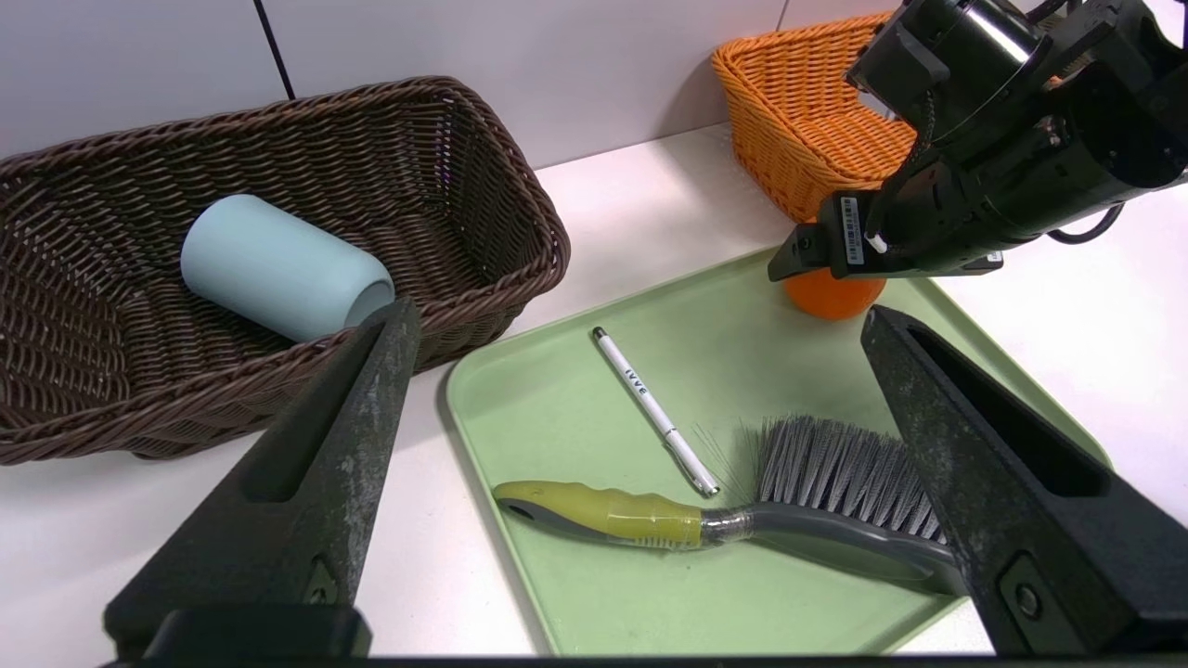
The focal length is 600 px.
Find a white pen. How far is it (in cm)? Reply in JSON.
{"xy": [656, 410], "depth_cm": 38.6}
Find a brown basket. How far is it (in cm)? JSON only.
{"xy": [482, 185], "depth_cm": 40.8}
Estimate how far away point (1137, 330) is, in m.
0.47
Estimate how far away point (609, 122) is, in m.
0.53
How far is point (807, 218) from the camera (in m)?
0.50
